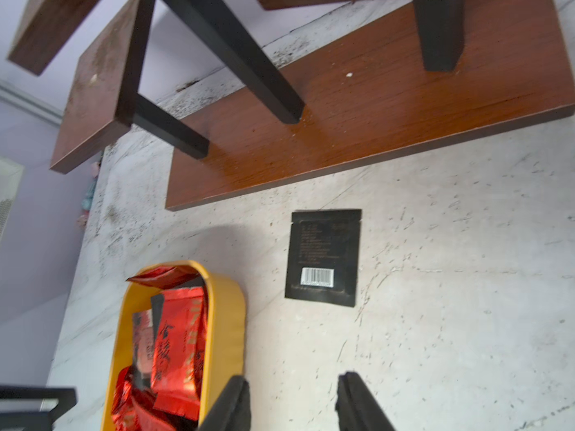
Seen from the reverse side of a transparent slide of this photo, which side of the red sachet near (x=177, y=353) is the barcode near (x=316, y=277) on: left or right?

left

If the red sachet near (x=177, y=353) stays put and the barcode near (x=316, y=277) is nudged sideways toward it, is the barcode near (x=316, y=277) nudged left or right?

left

